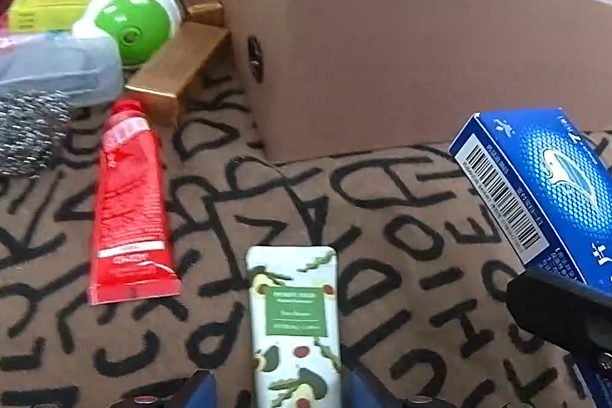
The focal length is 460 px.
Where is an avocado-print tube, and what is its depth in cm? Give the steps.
Pixel: (296, 363)
Opposite edges: (255, 372), (340, 367)
Size in the image = sqrt((340 - 255)**2 + (372 - 367)**2) = 85 px
Physical size ~ 3.1 cm
Distance = focal length * physical size / size in the image = 460 * 3.1 / 85 = 16.8 cm
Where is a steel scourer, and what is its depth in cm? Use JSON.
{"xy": [8, 141], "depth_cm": 18.6}
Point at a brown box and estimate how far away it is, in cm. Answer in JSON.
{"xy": [419, 59], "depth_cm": 19.5}
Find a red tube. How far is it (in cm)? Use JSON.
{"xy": [130, 205], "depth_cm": 19.7}
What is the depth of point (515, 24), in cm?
18.3
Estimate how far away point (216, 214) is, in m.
0.212
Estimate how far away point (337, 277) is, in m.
0.200
